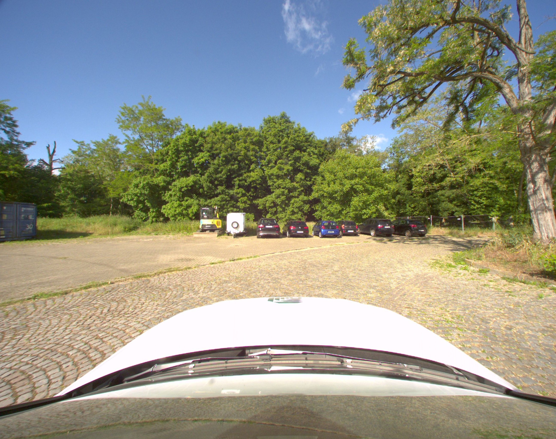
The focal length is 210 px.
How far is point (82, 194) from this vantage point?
4684cm

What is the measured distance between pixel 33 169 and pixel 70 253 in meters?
29.6

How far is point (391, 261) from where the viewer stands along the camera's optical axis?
7688 mm

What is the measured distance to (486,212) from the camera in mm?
20731

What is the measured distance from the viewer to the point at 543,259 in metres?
4.74

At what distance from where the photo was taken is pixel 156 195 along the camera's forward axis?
90.7ft

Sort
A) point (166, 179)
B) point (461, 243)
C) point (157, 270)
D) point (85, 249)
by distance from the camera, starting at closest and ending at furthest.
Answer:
point (157, 270) < point (85, 249) < point (461, 243) < point (166, 179)

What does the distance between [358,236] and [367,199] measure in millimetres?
8854

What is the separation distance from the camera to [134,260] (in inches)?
311

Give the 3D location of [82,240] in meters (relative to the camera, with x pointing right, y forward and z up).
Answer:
(-13.55, 14.10, -1.50)

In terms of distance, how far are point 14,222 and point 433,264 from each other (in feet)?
78.5

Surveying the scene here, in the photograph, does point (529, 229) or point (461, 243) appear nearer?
point (529, 229)

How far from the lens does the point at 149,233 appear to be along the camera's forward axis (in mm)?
19704

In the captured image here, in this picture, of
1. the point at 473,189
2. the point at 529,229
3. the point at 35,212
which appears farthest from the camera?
the point at 473,189

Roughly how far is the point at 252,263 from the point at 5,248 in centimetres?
1322

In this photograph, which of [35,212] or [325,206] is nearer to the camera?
[35,212]

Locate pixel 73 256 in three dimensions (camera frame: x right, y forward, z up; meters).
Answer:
(-8.67, 8.64, -1.59)

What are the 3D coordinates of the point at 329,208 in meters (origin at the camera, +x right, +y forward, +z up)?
(6.41, 27.97, 1.30)

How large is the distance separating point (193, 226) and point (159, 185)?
11.1m

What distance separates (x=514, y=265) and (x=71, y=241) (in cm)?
2211

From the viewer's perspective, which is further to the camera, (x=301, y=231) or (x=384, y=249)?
(x=301, y=231)

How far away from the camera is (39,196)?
83.4 feet

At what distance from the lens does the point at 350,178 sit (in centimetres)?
2597
